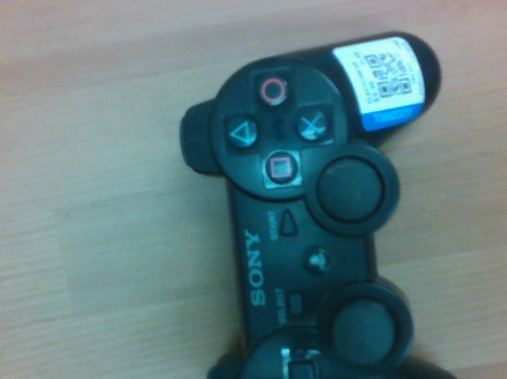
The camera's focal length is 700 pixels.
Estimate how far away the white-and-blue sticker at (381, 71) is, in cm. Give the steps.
True size ≈ 3.1 cm
Edge pixels: (368, 40), (402, 123)
Size in the image = √((402 − 368)² + (123 − 40)²) = 90 px
Depth = focal length × true size ÷ size in the image = 700 × 3.1 ÷ 90 = 24.1 cm
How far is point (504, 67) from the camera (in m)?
0.271
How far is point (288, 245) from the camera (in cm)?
23.3
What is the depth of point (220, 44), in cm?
26.9
